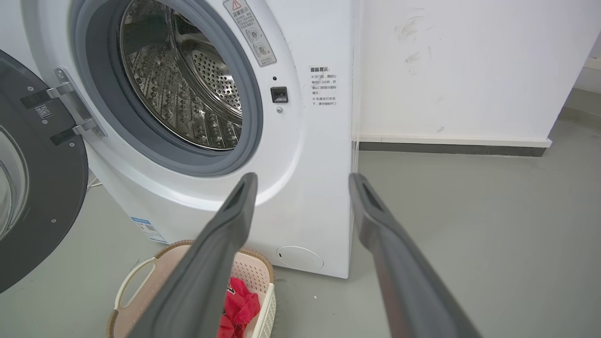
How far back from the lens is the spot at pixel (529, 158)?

~83.3 cm.

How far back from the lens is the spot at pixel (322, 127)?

~31.1 cm.

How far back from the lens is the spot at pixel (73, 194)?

~44.5 cm.

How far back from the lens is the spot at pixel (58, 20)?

~33.4 cm.

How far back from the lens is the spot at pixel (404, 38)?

~72.5 cm.

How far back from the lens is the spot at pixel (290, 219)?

~45.5 cm.

